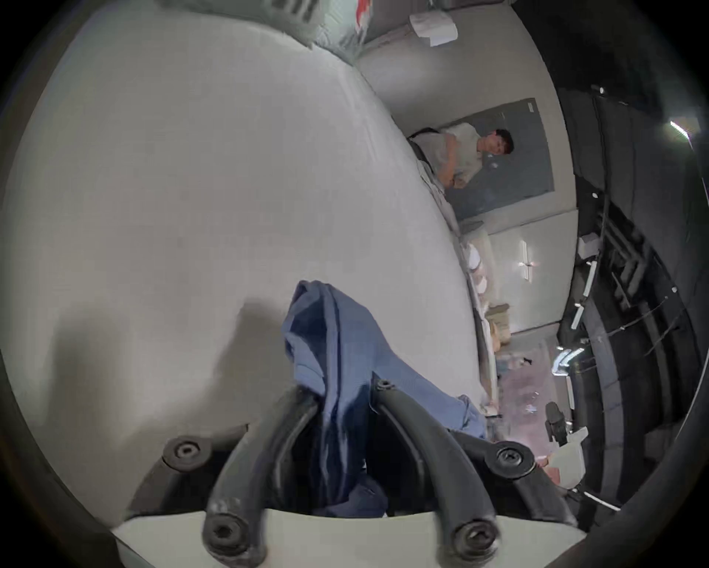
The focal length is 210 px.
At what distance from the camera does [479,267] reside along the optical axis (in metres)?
2.86

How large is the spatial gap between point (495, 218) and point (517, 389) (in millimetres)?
5006

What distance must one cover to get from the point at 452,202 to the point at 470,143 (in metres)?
1.53

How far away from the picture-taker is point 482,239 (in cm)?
282.1

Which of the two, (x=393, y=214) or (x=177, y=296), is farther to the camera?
(x=393, y=214)

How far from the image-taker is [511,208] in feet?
8.19

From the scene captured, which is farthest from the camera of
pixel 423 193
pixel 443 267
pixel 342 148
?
pixel 423 193

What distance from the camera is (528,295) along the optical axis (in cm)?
359.1

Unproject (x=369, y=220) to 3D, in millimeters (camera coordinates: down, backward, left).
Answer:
(-105, -340, -25)

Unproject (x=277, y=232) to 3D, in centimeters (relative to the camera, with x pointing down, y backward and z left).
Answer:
(-4.8, -18.2, 7.2)

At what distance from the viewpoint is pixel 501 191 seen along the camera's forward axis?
2372 millimetres

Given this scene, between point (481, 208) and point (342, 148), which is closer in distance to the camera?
point (342, 148)

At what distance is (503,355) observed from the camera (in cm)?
508.8

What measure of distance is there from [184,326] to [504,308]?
17.143ft

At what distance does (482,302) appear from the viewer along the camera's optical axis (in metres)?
3.32

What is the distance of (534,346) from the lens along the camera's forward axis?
14.515 feet

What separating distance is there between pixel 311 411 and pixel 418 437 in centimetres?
4.1
